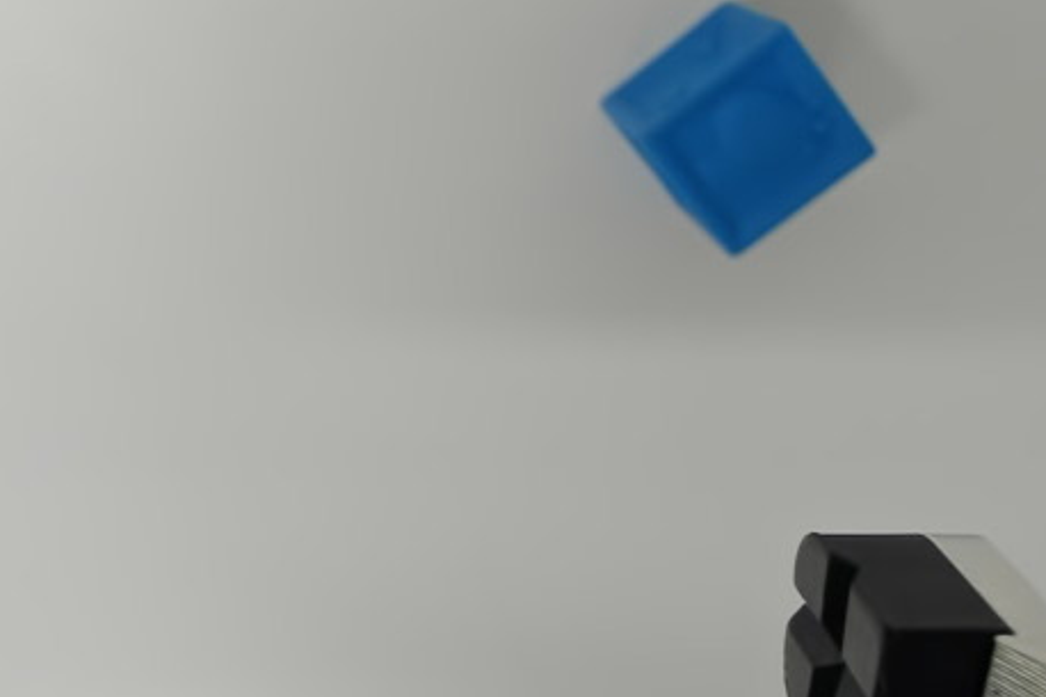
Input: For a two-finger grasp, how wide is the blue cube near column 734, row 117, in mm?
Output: 56
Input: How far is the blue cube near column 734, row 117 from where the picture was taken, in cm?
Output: 35.8
